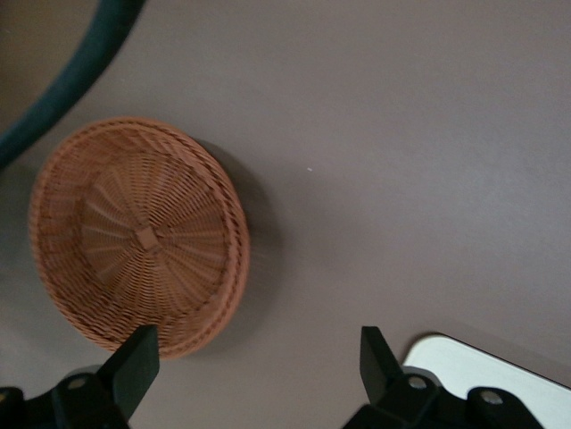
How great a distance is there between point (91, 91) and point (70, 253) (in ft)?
0.707

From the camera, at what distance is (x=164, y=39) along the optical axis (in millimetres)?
418

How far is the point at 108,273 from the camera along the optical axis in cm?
46.7

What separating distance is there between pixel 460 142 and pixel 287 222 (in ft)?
0.688

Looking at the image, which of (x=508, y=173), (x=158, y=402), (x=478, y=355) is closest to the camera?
(x=508, y=173)

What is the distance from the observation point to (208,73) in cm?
41.2

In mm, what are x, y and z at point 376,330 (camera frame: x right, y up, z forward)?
(36, -45, 140)

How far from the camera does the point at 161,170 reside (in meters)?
0.427

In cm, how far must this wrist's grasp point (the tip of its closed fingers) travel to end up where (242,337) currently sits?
31.2

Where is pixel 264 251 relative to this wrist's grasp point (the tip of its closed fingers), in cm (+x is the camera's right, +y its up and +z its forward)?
(-1.7, 1.2, 26.6)

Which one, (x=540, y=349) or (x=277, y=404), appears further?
(x=277, y=404)

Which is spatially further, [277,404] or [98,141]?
[277,404]

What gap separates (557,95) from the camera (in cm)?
34.1

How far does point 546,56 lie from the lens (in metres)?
0.339

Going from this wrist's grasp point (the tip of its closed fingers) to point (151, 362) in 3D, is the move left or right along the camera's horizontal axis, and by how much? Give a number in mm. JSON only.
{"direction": "left", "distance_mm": 44}

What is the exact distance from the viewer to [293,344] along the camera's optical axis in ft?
1.447

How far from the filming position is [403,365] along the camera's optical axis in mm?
407

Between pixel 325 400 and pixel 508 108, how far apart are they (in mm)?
400

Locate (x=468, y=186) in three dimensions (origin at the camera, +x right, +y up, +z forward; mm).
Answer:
(195, 35, 370)

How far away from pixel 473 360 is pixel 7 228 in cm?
65.6

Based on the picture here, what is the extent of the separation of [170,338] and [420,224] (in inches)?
12.96

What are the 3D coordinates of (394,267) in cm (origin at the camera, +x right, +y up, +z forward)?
(12.4, -5.6, 40.0)

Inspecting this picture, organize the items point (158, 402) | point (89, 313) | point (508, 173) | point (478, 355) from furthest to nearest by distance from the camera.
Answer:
point (158, 402)
point (89, 313)
point (478, 355)
point (508, 173)

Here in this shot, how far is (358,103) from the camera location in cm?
38.2

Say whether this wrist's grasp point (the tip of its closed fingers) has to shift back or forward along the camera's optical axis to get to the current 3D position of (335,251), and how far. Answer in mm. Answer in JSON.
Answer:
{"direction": "forward", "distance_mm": 248}

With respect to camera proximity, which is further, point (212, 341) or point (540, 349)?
point (212, 341)

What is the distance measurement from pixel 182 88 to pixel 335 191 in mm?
225
